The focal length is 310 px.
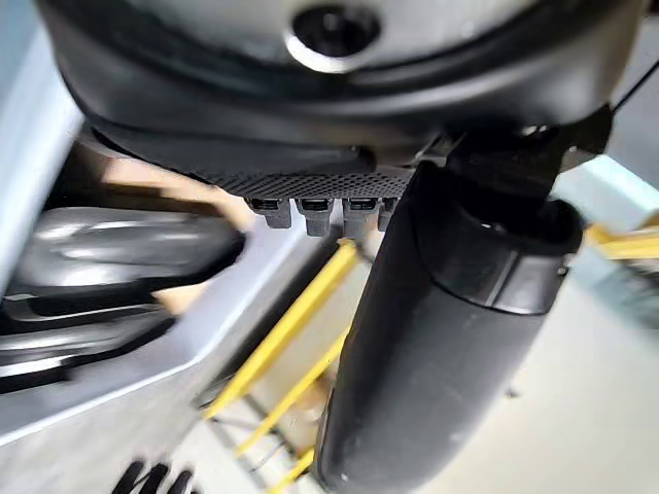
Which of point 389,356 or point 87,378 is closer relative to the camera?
point 389,356

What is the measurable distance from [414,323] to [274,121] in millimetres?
43

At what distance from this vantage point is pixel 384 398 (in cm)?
6.9

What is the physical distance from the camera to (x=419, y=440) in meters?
0.073

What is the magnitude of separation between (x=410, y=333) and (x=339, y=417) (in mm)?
37

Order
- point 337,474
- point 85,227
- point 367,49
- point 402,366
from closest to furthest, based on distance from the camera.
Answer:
point 367,49, point 402,366, point 337,474, point 85,227

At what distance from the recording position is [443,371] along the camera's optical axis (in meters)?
0.062

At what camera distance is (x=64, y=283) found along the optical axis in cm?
34.0

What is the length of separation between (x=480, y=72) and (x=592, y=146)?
0.079ft

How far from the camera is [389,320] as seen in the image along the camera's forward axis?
62 millimetres

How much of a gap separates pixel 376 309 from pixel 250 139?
0.040 meters

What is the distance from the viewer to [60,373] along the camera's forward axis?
0.420 metres

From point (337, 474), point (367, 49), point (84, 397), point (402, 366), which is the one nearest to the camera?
point (367, 49)

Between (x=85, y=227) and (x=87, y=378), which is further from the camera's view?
(x=87, y=378)

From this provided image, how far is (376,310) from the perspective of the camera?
65mm

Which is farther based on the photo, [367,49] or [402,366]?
[402,366]

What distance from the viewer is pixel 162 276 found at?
0.435m

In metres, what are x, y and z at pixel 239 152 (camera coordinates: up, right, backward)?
(0.020, -0.019, -0.058)

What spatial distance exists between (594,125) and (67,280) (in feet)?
1.475

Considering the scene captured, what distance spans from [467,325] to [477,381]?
0.046 ft

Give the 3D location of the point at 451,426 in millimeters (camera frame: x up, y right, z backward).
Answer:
(-37, 23, -68)

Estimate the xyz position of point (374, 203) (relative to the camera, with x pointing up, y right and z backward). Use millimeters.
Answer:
(23, 12, -128)

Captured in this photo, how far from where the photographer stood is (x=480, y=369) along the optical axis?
2.39 inches
